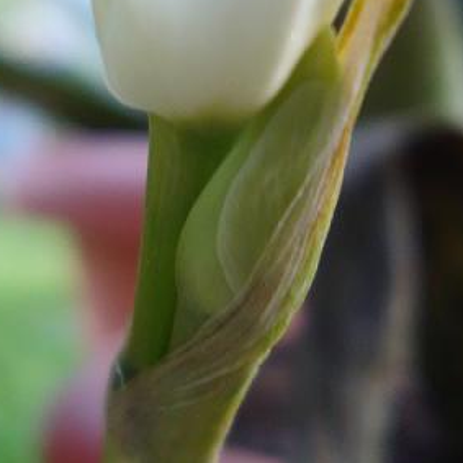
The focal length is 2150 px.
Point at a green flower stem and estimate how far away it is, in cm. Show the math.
Pixel: (162, 233)
Endpoints: (136, 370), (188, 128)
Span in the image = sqrt((188 - 136)**2 + (370 - 128)**2) = 248 px
True span ~ 1.3 cm
Depth = focal length * true span / span in the image = 2150 * 1.3 / 248 = 11.3 cm
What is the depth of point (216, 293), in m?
0.111
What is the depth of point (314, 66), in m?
0.109
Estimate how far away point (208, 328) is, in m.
0.110
